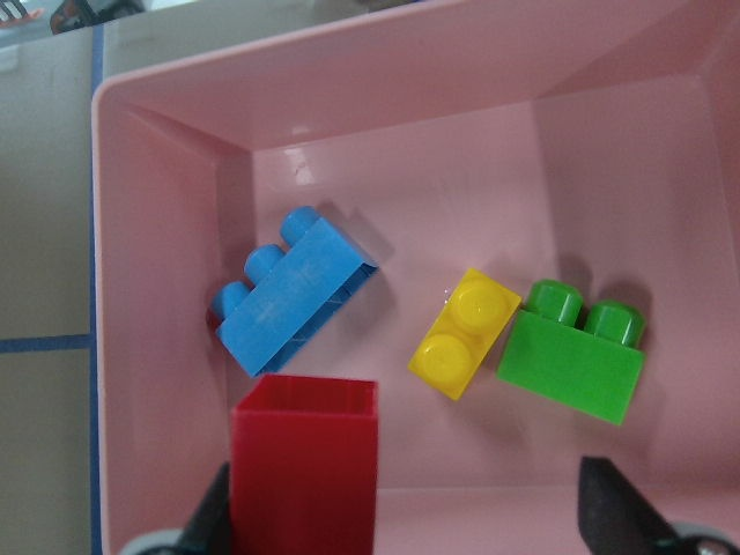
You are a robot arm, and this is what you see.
Of the pair the red block seen at (302, 463) and the spot at (663, 341), the one farther out is the spot at (663, 341).
Of the pair the spot at (693, 260) and the spot at (363, 202), the one farther out is the spot at (363, 202).
The scene depth at the spot at (589, 259) is 296 mm.
The camera sees the spot at (187, 459) at a depth of 298 mm.
In this image, the depth of the spot at (175, 183) is roughly 309 mm.
The spot at (466, 523) appears at a camera distance of 277 mm.
